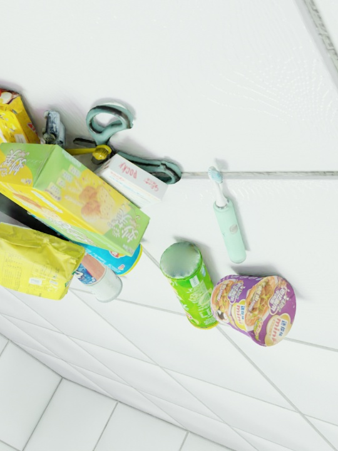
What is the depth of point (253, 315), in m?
0.87
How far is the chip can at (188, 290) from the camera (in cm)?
101.5
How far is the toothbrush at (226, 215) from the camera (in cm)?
78.9
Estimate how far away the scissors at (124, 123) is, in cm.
78.1
